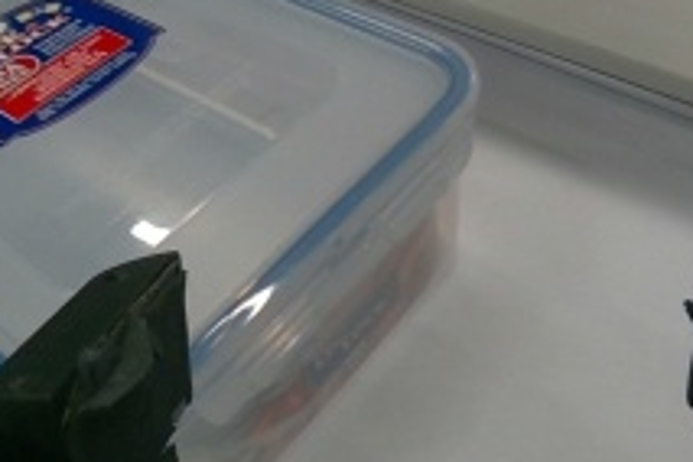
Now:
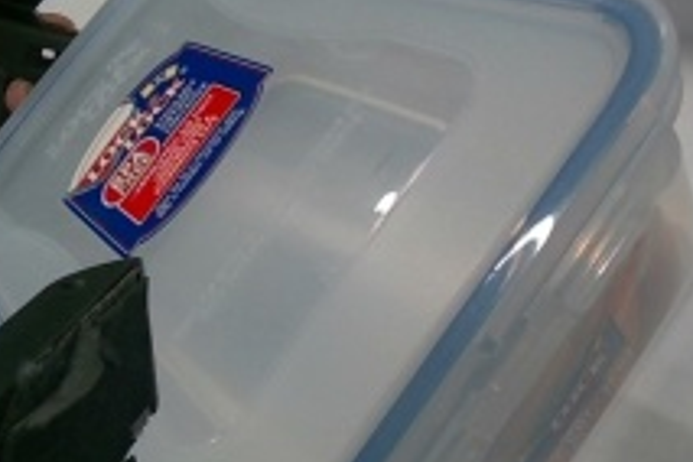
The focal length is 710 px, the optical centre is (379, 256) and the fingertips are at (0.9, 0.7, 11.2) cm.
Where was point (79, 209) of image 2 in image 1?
out of view
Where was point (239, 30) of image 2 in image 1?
out of view
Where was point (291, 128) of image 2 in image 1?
[182, 76]
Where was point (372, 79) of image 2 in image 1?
[255, 57]
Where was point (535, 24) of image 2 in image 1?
[387, 52]
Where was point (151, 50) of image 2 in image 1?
out of view
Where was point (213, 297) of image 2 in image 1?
[96, 189]
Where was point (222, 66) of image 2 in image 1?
[111, 16]
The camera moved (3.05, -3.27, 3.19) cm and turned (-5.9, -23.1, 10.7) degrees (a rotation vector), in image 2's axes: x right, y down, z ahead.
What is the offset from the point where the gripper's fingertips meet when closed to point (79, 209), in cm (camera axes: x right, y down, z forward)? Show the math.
In image 1: out of view, so can't triangulate
Estimated depth ~ 16.9 cm
Right of the camera = (x - centre x) * depth / focal length = (79 - 379) * 16.9 / 710 = -7.1 cm
Down from the camera = (y - centre y) * depth / focal length = (209 - 256) * 16.9 / 710 = -1.1 cm
Offset = (right, down, depth) - fingertips = (-7.1, -1.1, 16.9) - (0.9, 0.7, 11.2) = (-8.0, -1.8, 5.7) cm
Between the fingers? no
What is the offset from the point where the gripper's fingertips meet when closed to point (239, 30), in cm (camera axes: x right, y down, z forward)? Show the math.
In image 1: out of view, so can't triangulate
Estimated depth ~ 17.1 cm
Right of the camera = (x - centre x) * depth / focal length = (239 - 379) * 17.1 / 710 = -3.4 cm
Down from the camera = (y - centre y) * depth / focal length = (30 - 256) * 17.1 / 710 = -5.4 cm
Offset = (right, down, depth) - fingertips = (-3.4, -5.4, 17.1) - (0.9, 0.7, 11.2) = (-4.3, -6.1, 5.9) cm
Between the fingers? no
